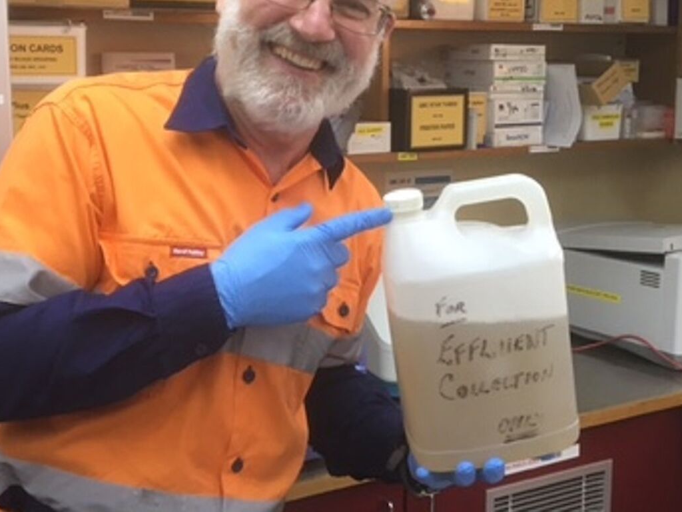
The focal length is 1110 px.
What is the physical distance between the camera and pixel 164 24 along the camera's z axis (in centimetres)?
269

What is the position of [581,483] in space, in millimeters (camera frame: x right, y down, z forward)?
(562, 529, 2566)

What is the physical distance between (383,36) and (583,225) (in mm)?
1825

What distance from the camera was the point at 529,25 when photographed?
9.69ft

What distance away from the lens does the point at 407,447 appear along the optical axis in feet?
5.16

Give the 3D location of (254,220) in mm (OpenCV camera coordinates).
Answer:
(-112, -46, 1446)

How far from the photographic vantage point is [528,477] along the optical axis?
8.10 feet

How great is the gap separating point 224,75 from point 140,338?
1.29 feet

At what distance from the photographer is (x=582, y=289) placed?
2.98 metres

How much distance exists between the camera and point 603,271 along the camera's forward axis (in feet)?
9.52

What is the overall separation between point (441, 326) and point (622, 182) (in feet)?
7.81

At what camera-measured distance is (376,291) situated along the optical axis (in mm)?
2280

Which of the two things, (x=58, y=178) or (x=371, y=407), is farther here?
(x=371, y=407)

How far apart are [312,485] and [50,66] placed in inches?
37.1

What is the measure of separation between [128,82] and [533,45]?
1.95 meters

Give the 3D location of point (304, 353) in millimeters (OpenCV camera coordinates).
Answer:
(-50, 132, 1499)

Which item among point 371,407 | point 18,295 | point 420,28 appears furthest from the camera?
point 420,28

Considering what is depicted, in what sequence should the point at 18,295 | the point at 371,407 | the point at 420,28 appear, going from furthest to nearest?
the point at 420,28 → the point at 371,407 → the point at 18,295

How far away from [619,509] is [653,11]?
1483mm

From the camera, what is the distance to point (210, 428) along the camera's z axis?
1400 millimetres

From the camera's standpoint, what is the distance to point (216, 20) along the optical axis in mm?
2452

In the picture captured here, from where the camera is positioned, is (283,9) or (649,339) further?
(649,339)

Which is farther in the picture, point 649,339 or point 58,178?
point 649,339
